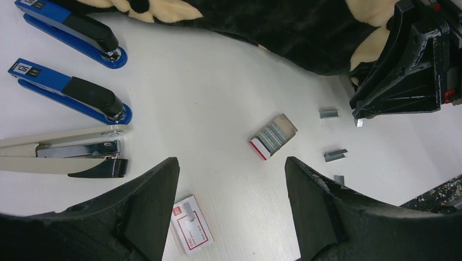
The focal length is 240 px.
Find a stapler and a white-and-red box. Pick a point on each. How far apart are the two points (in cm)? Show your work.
Stapler: pixel (74, 28), depth ≈ 30.2 cm
White-and-red box: pixel (188, 221), depth ≈ 31.1 cm
Offset in the image plane ≈ 29.3 cm
Depth offset = 31.1 - 30.2 = 0.9 cm
Straight-line distance = sqrt(offset in the image plane^2 + depth offset^2) = sqrt(29.3^2 + 0.9^2) = 29.3 cm
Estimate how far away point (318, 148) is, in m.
0.39
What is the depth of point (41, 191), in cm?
29.4
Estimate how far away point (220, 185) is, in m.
0.34
